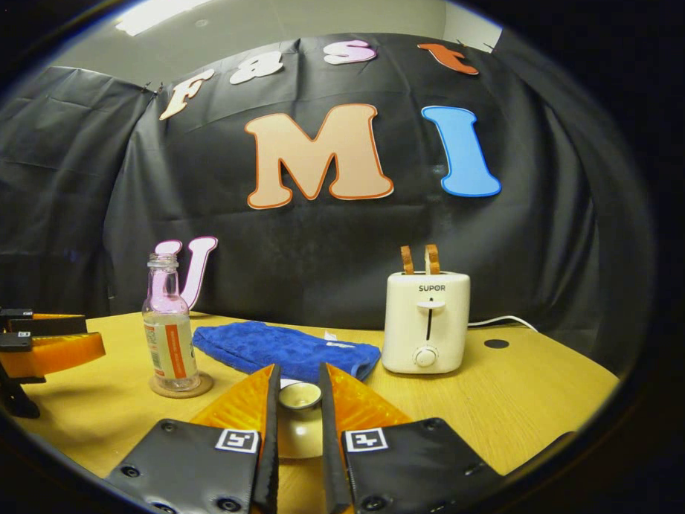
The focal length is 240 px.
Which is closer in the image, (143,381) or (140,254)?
(143,381)

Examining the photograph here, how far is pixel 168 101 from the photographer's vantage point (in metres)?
0.744

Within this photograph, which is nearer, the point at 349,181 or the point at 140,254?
the point at 349,181

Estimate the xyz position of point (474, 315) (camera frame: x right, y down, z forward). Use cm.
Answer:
(35.7, 16.6, 54.8)

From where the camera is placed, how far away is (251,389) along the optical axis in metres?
0.098

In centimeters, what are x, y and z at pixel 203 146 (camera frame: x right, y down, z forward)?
(-49.0, -47.7, 68.2)

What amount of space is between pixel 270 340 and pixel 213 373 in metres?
0.136

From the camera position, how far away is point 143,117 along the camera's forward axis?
2.473 ft

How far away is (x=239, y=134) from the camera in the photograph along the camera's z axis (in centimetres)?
64.7

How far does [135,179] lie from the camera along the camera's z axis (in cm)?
73.7

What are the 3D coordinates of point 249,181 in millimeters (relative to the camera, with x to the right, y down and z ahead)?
(-272, -264, 646)

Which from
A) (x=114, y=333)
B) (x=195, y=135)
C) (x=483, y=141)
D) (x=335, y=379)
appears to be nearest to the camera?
(x=335, y=379)

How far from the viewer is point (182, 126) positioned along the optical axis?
0.716m

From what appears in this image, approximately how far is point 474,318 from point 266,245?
2.061ft

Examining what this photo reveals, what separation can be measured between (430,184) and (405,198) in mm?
83

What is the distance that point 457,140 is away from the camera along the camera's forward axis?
1.786 feet

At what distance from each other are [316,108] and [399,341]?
2.457 feet

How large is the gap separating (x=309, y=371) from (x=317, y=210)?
466 mm

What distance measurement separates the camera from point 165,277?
0.237 metres

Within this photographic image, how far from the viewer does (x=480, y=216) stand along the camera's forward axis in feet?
1.765

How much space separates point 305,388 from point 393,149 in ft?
2.127

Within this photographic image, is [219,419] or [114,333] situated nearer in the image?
[219,419]

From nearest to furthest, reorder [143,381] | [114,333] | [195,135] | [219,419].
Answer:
[219,419] < [143,381] < [114,333] < [195,135]
